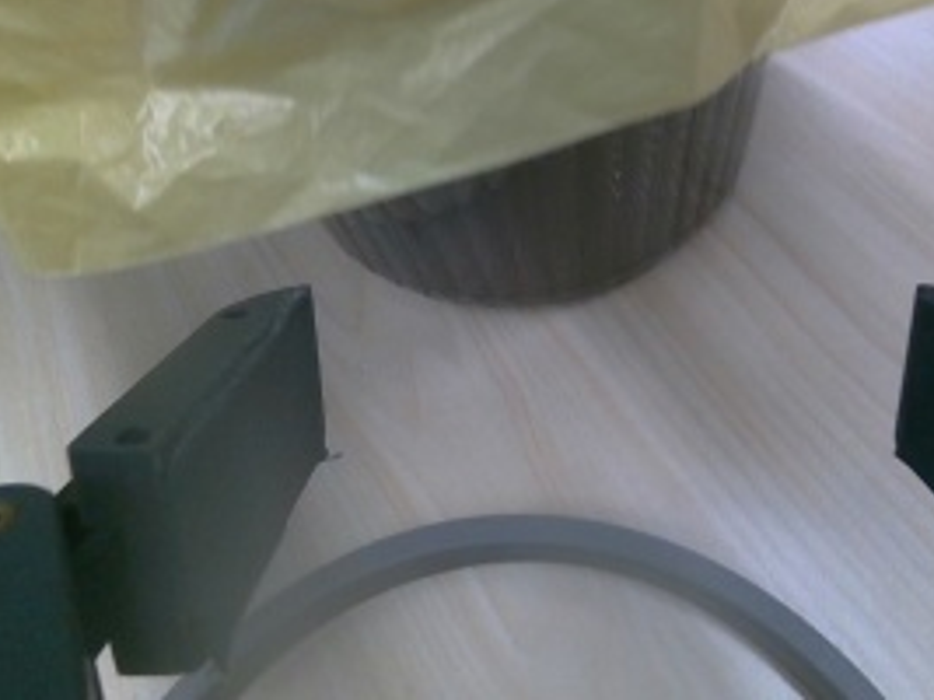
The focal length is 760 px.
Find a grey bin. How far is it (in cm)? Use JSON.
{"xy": [571, 218], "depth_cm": 22.1}
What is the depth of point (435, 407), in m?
0.24
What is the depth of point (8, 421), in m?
0.25
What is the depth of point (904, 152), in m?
0.27
